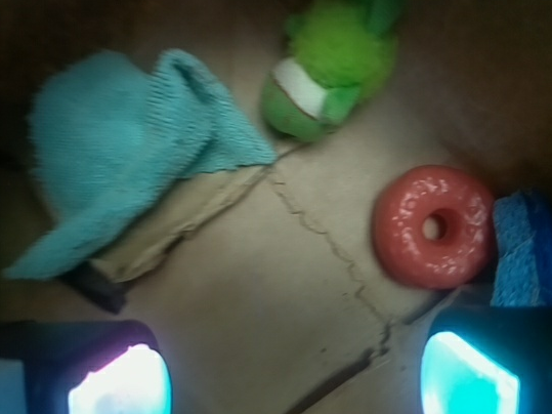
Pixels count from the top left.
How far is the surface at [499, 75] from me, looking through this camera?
~11.3 centimetres
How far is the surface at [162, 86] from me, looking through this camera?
~11.8 centimetres
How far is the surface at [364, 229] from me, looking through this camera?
~15.4 centimetres
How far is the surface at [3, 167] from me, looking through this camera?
~13.3 centimetres
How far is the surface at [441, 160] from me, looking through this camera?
~15.4 centimetres
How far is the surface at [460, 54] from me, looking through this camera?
~12.0 centimetres
